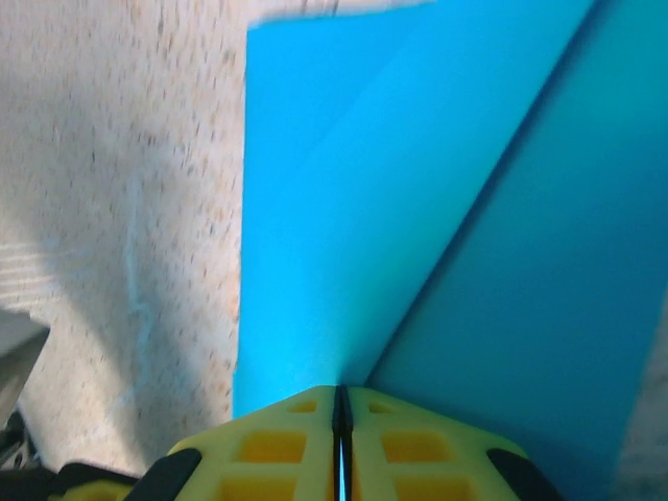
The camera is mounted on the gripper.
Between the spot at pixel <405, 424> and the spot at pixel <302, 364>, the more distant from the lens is the spot at pixel <302, 364>.
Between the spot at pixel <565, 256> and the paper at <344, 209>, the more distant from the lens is the paper at <344, 209>.
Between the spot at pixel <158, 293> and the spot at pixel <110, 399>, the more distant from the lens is the spot at pixel <110, 399>.
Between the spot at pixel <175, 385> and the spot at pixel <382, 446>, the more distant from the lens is the spot at pixel <175, 385>.
